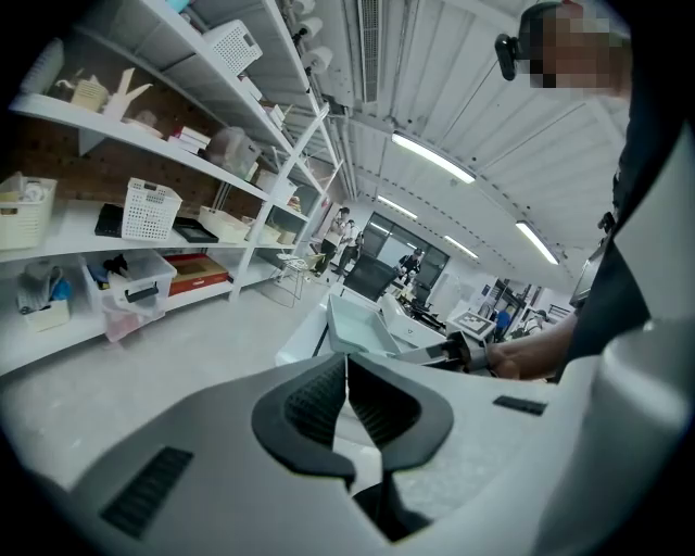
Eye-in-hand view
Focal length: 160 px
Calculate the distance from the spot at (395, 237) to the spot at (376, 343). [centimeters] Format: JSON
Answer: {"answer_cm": 461.1}
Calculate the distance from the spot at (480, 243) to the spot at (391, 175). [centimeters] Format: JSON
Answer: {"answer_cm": 308.9}
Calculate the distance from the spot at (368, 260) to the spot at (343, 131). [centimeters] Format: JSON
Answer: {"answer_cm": 202.8}
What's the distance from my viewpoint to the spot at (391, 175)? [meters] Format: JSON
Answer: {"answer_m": 3.338}
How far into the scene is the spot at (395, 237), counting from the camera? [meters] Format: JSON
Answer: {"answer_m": 4.590}
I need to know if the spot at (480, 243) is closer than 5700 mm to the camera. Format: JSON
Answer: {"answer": true}
